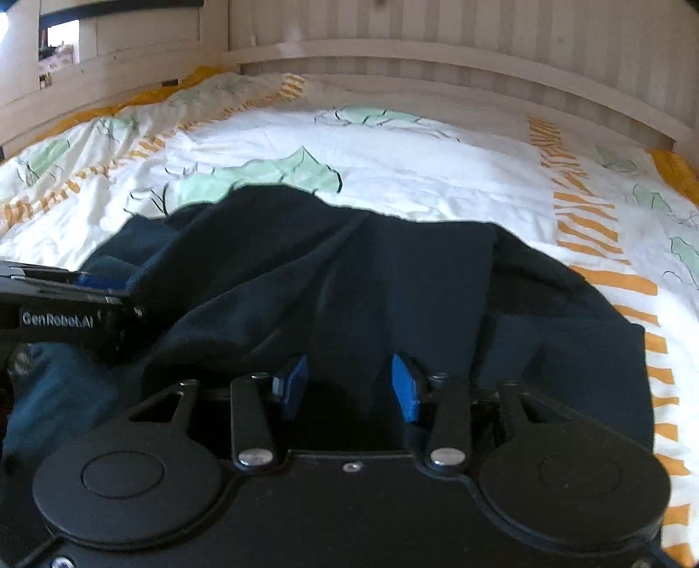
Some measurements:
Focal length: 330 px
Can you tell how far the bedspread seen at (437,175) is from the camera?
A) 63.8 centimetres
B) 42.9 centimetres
B

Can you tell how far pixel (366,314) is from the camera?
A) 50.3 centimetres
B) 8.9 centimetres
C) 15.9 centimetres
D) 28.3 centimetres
C

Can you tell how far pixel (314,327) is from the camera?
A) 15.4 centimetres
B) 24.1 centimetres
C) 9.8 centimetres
A

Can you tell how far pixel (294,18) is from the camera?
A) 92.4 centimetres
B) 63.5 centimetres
A

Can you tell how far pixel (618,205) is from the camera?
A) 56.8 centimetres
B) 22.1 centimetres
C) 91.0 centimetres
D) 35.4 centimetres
D

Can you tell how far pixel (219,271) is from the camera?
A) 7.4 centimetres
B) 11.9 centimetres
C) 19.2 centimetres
C

